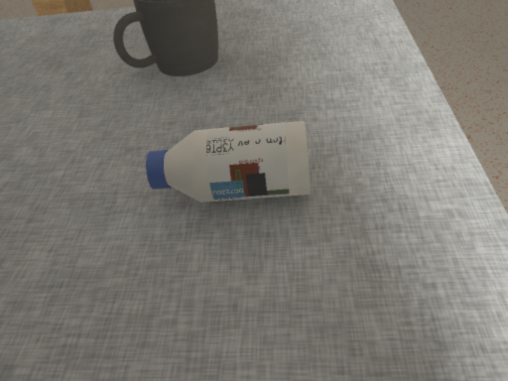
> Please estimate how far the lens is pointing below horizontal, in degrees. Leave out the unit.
42
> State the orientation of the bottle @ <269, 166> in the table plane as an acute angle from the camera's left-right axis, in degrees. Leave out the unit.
0
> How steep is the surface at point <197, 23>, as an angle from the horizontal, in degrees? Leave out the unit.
88
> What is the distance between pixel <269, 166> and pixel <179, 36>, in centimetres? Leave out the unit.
24.4
